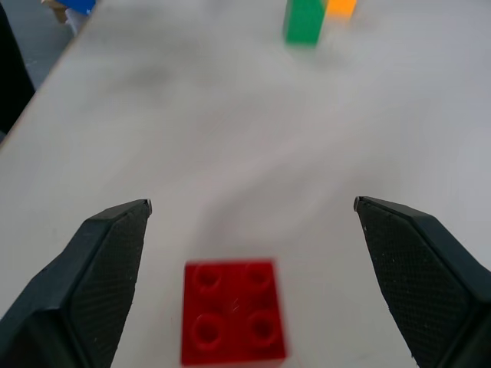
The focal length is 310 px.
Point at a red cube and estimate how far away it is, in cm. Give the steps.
Position in the image: (234, 310)
Endpoints: (183, 314), (279, 309)
Size in pixels = √((279 − 183)² + (314 − 309)²) = 96 px
True size ≈ 3.3 cm
Depth = focal length × true size / size in pixels = 310 × 3.3 / 96 = 10.7 cm
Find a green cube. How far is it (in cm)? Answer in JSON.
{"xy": [304, 20], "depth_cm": 28.6}
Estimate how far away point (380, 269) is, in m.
0.088
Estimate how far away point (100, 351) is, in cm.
6.4
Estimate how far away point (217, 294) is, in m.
0.106
